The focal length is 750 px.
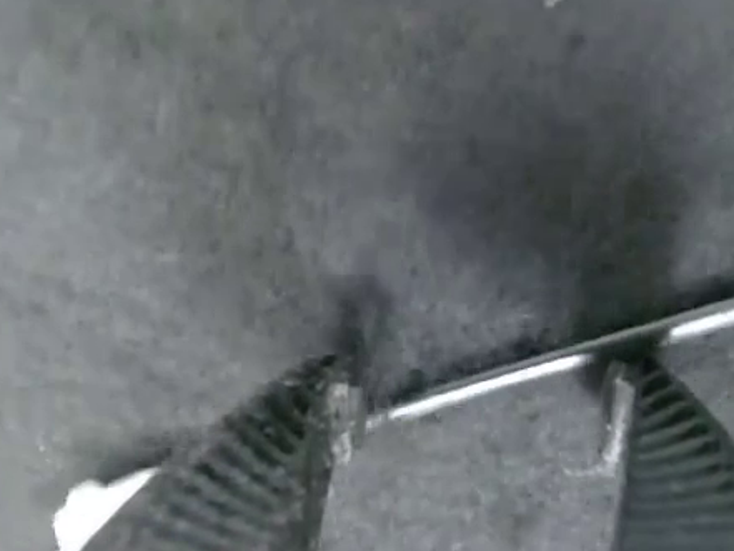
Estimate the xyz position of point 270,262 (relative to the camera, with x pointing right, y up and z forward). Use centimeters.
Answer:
(-1.5, 0.2, 11.6)

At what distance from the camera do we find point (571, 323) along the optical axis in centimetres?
11.6

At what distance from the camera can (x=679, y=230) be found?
10.6cm

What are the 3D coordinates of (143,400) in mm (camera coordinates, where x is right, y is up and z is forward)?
(-38, -21, 133)

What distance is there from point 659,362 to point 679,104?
42 mm

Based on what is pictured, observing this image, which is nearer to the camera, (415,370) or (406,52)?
(406,52)

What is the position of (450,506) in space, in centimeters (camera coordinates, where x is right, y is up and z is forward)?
(1.5, -4.2, 13.9)

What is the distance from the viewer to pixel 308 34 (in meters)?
0.098

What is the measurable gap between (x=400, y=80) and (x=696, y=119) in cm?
4.0

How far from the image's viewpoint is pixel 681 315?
0.370 feet

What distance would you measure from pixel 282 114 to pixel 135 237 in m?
0.031

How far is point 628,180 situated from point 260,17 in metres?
0.054

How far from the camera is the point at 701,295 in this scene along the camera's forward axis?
0.111m

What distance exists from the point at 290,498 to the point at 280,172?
44 millimetres

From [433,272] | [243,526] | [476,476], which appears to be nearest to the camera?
[243,526]

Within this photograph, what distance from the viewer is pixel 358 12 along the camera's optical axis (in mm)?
96

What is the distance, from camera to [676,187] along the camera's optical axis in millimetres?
103

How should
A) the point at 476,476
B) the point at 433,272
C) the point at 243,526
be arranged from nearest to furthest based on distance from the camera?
the point at 243,526
the point at 433,272
the point at 476,476

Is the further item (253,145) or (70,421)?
(70,421)

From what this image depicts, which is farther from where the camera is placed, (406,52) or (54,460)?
(54,460)

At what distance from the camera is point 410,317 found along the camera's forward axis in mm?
119

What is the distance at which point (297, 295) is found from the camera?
0.119m

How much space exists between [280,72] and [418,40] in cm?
1.9
